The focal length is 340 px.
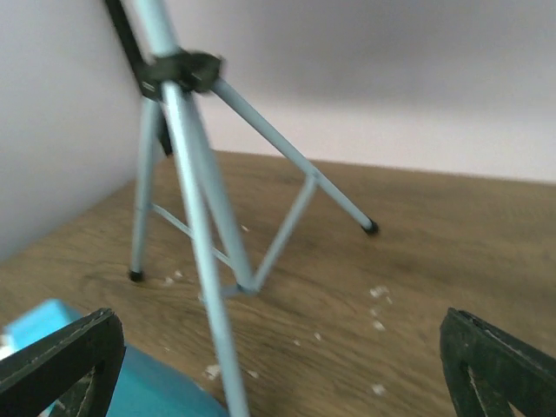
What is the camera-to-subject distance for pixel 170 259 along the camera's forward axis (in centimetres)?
51.1

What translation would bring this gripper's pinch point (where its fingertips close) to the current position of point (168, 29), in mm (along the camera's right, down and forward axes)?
(-79, -163, 147)

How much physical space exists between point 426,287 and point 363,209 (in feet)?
0.556

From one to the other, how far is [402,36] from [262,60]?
10.06 inches

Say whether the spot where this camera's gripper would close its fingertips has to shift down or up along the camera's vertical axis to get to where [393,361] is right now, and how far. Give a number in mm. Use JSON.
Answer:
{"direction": "down", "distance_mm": 110}

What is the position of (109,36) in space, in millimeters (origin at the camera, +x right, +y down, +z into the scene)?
(-375, -385, 752)

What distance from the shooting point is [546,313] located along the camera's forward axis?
326mm

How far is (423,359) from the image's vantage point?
1.027ft

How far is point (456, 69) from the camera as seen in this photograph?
1.557 ft

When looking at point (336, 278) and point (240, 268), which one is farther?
point (336, 278)

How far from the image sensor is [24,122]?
0.646 metres

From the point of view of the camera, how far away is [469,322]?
82 mm

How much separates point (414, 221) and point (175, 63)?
1.236ft

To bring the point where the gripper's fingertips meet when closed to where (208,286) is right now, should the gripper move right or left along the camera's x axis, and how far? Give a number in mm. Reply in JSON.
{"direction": "left", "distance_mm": 49}

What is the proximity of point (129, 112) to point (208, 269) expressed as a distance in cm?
71.9

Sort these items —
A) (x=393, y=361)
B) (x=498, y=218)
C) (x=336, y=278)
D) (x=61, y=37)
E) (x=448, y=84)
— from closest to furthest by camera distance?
(x=393, y=361) < (x=336, y=278) < (x=498, y=218) < (x=448, y=84) < (x=61, y=37)

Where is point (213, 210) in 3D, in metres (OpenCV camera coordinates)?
(-0.060, 0.002, 0.325)

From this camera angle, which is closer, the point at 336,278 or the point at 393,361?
the point at 393,361

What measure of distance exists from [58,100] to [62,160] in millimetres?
122

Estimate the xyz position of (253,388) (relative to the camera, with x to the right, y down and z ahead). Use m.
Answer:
(-0.022, 0.172, 0.321)

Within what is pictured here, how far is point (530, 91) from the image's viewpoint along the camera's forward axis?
44.3 centimetres

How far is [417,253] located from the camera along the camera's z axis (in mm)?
425

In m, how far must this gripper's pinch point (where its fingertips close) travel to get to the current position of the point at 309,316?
0.297

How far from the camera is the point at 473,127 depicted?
19.83 inches

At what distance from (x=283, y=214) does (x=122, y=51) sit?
1.887ft

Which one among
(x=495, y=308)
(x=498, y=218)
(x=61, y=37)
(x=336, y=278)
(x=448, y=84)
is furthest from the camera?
(x=61, y=37)
